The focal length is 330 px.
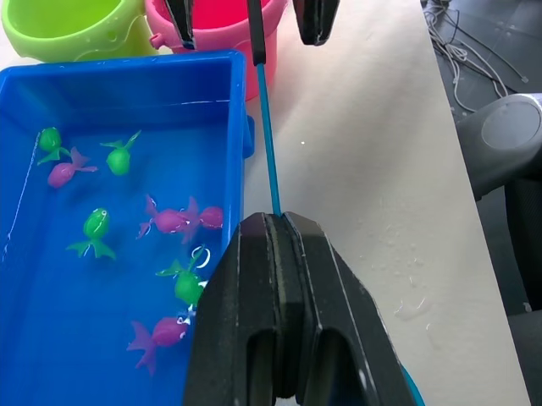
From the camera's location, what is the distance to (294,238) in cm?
7.2

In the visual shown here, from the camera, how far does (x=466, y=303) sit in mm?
217

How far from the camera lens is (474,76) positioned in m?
1.06

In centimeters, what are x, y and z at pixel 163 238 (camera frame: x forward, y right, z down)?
(23.8, -7.5, 2.5)

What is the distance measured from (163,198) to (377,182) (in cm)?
16.7

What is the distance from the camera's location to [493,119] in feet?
1.23

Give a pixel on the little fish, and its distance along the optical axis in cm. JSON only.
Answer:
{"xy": [92, 227], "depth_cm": 24.1}

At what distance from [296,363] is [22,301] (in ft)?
0.82

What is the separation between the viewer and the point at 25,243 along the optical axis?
249 mm

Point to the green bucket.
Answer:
(73, 25)

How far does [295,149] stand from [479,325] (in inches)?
7.25

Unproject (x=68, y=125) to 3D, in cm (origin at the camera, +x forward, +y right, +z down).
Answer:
(28.4, -17.3, -6.7)

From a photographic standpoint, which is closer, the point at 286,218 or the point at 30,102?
the point at 286,218

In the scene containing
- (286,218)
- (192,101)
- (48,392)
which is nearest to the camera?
(286,218)

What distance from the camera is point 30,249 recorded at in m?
0.25

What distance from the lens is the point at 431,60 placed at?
319mm

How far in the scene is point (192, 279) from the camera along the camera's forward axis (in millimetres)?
218

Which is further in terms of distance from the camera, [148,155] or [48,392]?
[148,155]

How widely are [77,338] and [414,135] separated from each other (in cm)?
29.8
